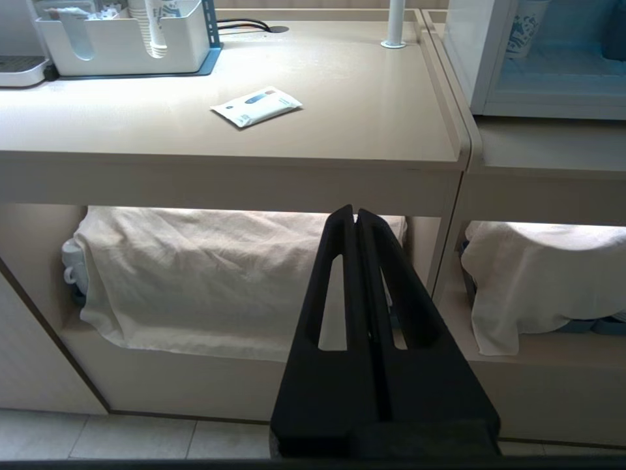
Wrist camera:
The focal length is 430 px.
Question: What is the true 3D distance from the surface at (280, 275) to the surface at (598, 27), in inches? Round it.
Answer: 29

Question: Can you tell me which is farther away, the surface at (598, 27) or the surface at (217, 224)?
Answer: surface at (217, 224)

Question: Pick the farther one: the surface at (574, 137) or the surface at (162, 216).
Answer: surface at (162, 216)

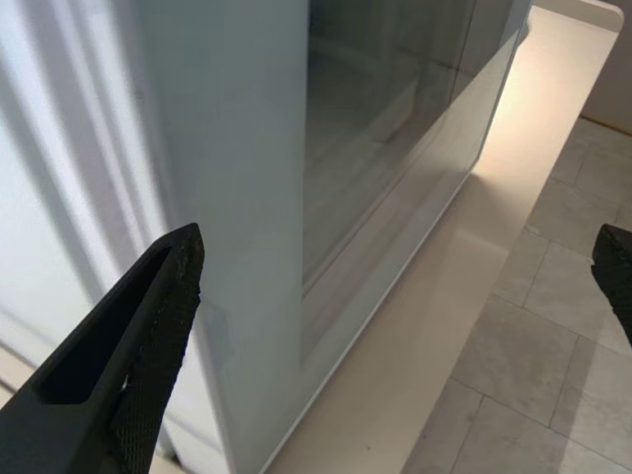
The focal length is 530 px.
Question: What is the true 3D distance from the surface at (553, 283) to the surface at (115, 241), in inches? Round it.
Answer: 62

Question: Can you tell me which is farther away, the surface at (580, 330) or the surface at (345, 440)?
Answer: surface at (580, 330)

Question: Pick the farther one: the surface at (247, 205) or the surface at (553, 283).
Answer: surface at (553, 283)

